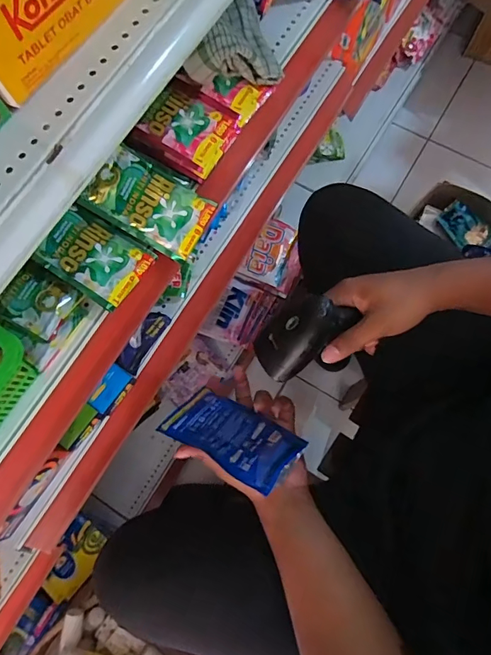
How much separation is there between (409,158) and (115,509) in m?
1.245

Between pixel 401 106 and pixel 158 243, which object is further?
pixel 401 106

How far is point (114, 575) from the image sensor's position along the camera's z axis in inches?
20.37

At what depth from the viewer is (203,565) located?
1.888ft

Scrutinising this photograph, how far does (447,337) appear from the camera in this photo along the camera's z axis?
1.662 ft

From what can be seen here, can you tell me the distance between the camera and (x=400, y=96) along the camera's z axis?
1.153m

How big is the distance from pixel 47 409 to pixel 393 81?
3.908 feet

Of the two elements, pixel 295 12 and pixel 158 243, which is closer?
pixel 158 243

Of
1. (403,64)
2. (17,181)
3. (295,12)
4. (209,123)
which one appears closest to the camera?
(17,181)

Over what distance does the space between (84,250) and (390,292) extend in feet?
1.010

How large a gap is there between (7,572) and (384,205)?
76.1 centimetres

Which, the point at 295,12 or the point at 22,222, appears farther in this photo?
the point at 295,12

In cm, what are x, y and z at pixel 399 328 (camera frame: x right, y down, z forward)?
(15.6, 0.1, 43.4)

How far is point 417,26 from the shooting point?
1.111 meters

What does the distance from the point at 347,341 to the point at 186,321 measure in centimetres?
29.8

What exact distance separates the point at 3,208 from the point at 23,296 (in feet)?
0.518

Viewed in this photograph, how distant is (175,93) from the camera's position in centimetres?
45.9

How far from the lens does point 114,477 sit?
3.003 feet

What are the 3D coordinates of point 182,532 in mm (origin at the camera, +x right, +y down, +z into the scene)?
(-91, 293, 615)

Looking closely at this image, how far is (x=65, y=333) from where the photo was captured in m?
0.413

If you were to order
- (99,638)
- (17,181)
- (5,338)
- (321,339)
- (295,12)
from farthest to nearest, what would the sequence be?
(99,638)
(295,12)
(321,339)
(5,338)
(17,181)

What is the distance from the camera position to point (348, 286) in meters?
0.452

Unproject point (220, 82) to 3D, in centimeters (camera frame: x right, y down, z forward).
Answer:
(-2.8, -26.6, 46.6)
